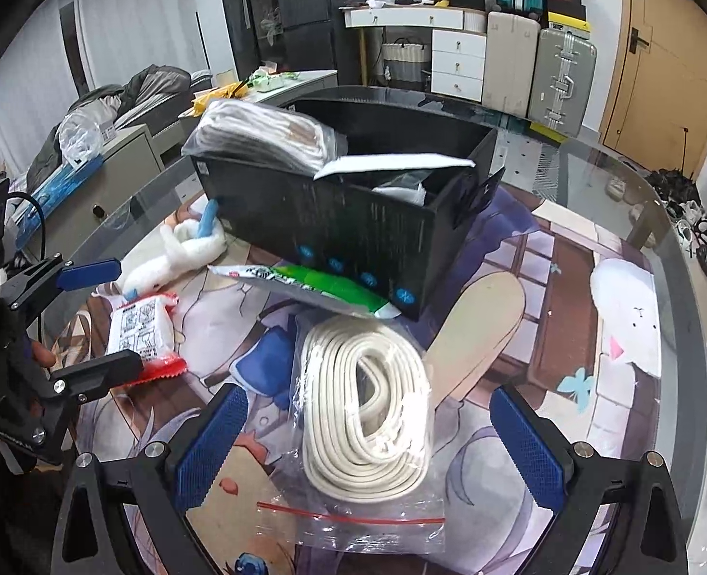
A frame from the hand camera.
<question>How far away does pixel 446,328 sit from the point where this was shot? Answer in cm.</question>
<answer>Somewhere near 15.3 cm.</answer>
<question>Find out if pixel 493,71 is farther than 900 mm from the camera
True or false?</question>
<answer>True</answer>
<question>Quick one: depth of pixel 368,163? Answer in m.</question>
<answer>I'd say 0.117 m.</answer>
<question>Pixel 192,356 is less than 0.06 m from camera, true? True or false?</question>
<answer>False</answer>
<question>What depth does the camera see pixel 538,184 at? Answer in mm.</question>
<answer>Looks like 266 mm.</answer>
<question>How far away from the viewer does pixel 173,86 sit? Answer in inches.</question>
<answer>That's 47.4 in.</answer>
